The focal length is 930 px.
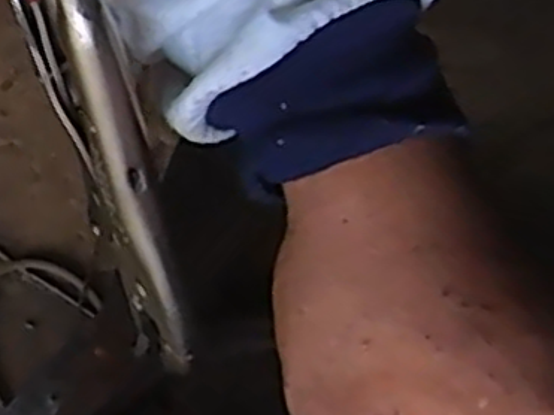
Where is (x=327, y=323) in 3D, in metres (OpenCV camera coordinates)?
(0.012, 0.030, 0.253)

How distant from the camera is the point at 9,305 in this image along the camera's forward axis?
1.233 metres

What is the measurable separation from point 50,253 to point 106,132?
1077 millimetres

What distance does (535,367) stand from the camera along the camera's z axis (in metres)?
0.243

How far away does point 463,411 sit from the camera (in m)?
0.241

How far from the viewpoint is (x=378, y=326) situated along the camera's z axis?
9.67 inches

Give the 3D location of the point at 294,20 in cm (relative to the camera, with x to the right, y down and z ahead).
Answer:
(0.4, -4.8, 23.9)

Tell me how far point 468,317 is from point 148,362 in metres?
0.146

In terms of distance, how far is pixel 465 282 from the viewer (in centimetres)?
24.7

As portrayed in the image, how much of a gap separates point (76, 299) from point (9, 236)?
135mm

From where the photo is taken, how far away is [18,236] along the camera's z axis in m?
1.294

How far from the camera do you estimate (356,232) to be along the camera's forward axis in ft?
0.829

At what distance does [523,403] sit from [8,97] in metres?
1.265

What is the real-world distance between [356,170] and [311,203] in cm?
1.5

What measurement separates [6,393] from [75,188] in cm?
33.3

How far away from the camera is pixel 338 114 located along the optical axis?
0.253 m

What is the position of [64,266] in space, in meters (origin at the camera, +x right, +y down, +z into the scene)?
(-0.295, 0.084, 1.281)

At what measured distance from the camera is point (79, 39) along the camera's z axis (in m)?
0.231
